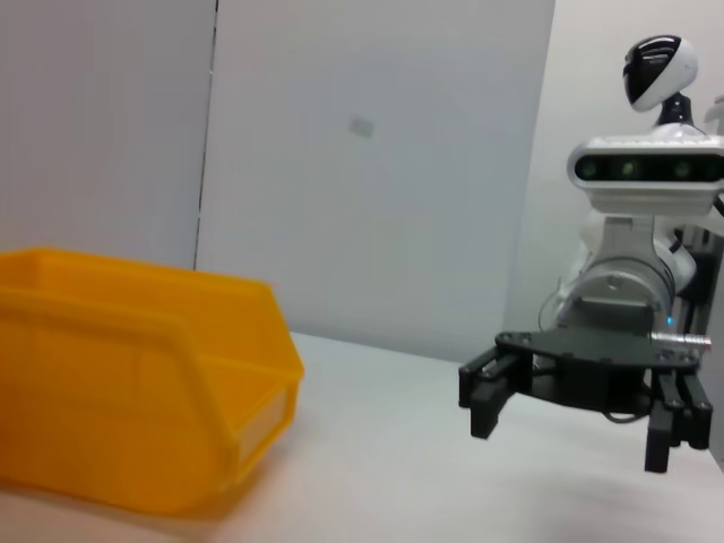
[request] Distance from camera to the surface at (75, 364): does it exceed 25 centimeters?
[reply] Yes.
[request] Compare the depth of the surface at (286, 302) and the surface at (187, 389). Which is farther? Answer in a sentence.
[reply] For the surface at (286, 302) versus the surface at (187, 389), the deeper object is the surface at (286, 302).
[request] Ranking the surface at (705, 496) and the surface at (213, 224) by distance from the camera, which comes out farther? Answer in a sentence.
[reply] Of the two, the surface at (705, 496) and the surface at (213, 224), the farther is the surface at (213, 224).
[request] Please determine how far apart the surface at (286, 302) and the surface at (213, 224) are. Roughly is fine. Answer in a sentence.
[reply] A string stretched from the surface at (286, 302) to the surface at (213, 224) would measure 14 centimeters.
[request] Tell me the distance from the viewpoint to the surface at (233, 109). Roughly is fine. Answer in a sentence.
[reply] The camera sees the surface at (233, 109) at a depth of 87 centimeters.
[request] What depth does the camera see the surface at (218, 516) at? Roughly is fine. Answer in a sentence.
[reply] From where the picture was taken, the surface at (218, 516) is about 40 centimeters away.
